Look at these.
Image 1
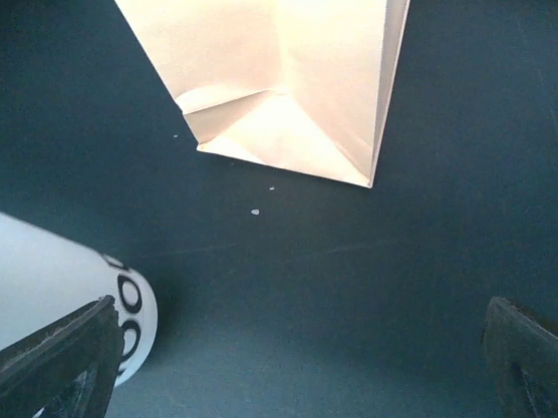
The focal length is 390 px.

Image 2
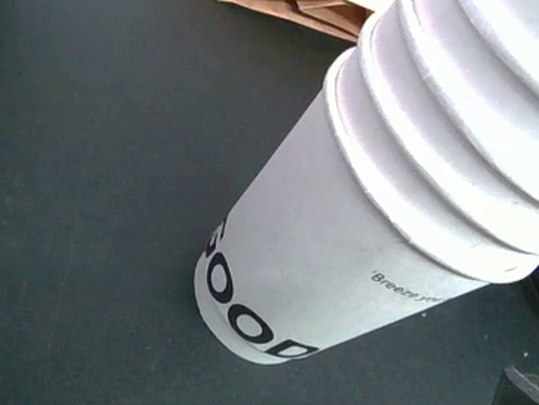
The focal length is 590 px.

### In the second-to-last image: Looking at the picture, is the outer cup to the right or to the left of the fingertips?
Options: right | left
left

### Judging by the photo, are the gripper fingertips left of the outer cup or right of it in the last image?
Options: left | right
left

